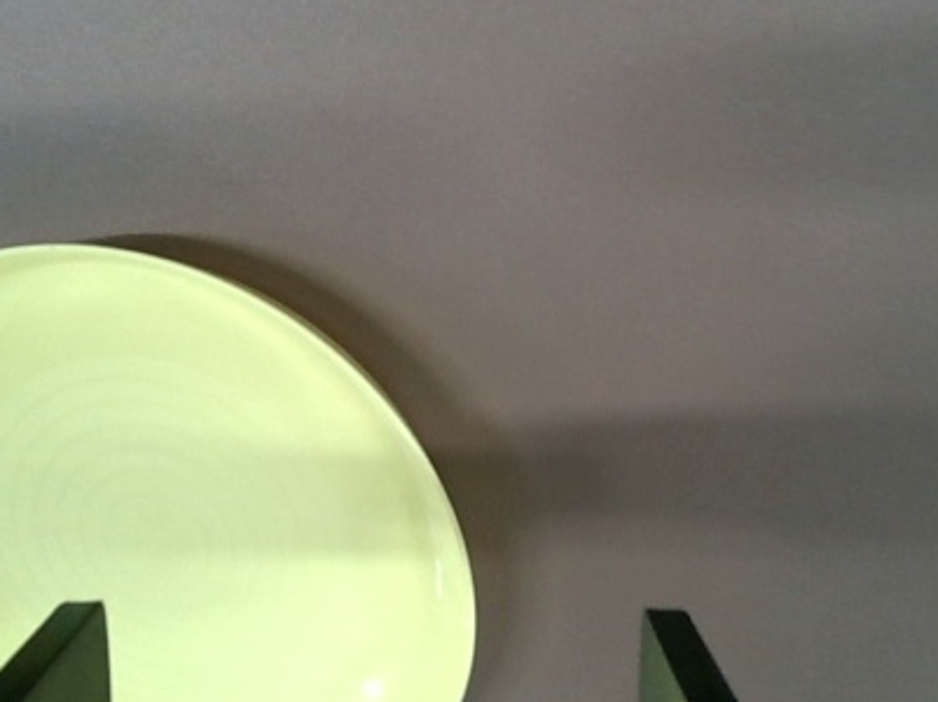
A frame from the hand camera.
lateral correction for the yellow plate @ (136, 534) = Left.
